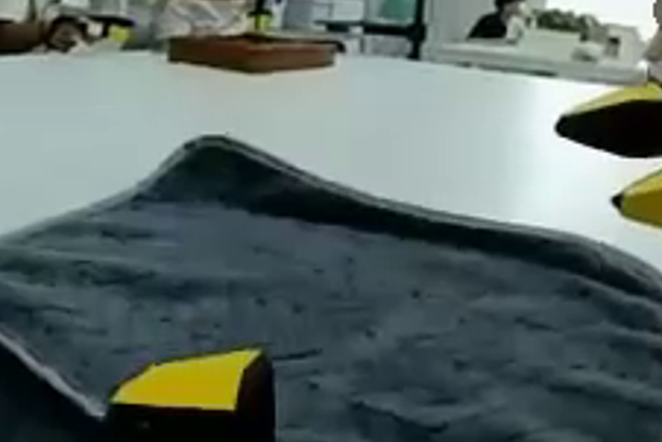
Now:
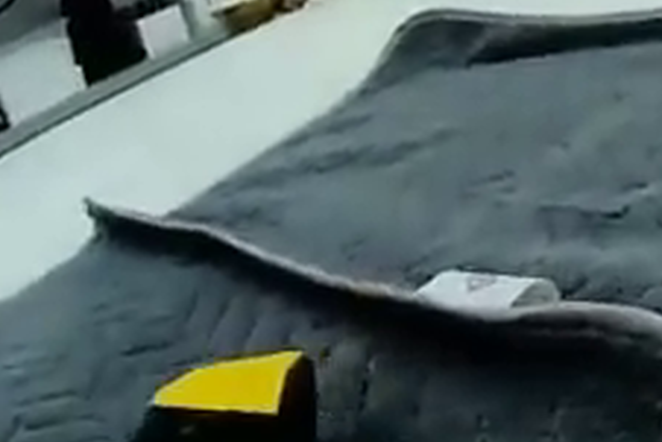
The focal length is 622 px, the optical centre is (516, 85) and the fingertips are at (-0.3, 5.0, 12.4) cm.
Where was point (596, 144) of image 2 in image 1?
[399, 343]
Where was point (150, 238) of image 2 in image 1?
out of view
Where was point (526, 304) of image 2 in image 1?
out of view
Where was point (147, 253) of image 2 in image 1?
out of view
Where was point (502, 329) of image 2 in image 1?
out of view
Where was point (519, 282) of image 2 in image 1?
out of view
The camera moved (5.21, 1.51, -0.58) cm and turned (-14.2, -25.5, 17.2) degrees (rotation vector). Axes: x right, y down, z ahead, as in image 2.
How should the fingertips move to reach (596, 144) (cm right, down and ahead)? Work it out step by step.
Same point in image 1: (399, 343)
Lens distortion: significant, but it mostly cancels in the depth
Without the rotation = (399, 343) rotated by (14.2, 25.5, -17.2) degrees = (734, 163)
Shift in x = 734 - 596 = 138 px
Pixels from centre = 734 - 516 = 218 px
Depth = (focal length * move right - pixels from centre * move ahead) / shift = (622 * 5.21 - 218 * (-0.58)) / 138 = (3240.62 - (-126.44)) / 138 = 3367.06 / 138 = 24.4 cm
Right of the camera = (x - centre x) * depth / focal length = (596 - 516) * 24.4 / 622 = 3.1 cm
Down from the camera = (y - centre y) * depth / focal length = (144 - 85) * 24.4 / 622 = 2.3 cm
Offset = (right, down, depth) - fingertips = (3.1, 2.3, 24.4) - (-0.3, 5.0, 12.4) = (3.4, -2.7, 12.0) cm
Between the fingers? no
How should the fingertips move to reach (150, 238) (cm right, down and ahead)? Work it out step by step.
Same point in image 1: out of view, so can't triangulate
Depth ≈ 24.1 cm
Right of the camera ≈ -16.6 cm
Down from the camera ≈ 7.0 cm
Offset = (right, down, depth) - fingertips = (-16.6, 7.0, 24.1) - (-0.3, 5.0, 12.4) = (-16.3, 2.0, 11.7) cm
Between the fingers? no
